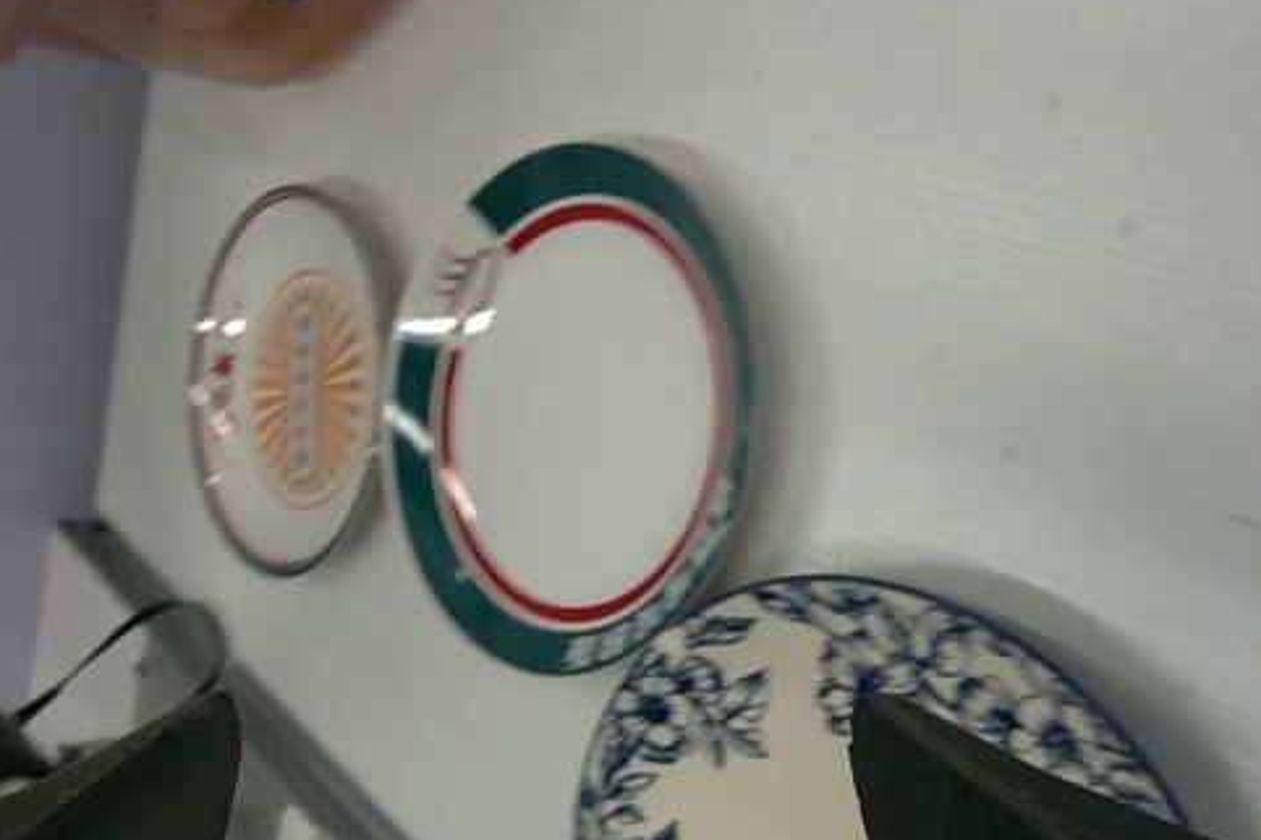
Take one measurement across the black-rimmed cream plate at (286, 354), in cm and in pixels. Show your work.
Real size: about 19.7 cm
Edges: (270, 571), (300, 188)
Size in pixels = sqrt((300 - 270)^2 + (571 - 188)^2) = 384 px
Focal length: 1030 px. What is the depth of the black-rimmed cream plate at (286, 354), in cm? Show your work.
Depth = focal length * real size / size in pixels = 1030 * 19.7 / 384 = 52.8 cm
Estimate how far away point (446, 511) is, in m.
0.447
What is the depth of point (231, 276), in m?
0.572
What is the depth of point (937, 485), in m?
0.298
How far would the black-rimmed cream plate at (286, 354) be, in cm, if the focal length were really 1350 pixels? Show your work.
Depth = focal length * real size / size in pixels = 1350 * 19.7 / 384 = 69.3 cm
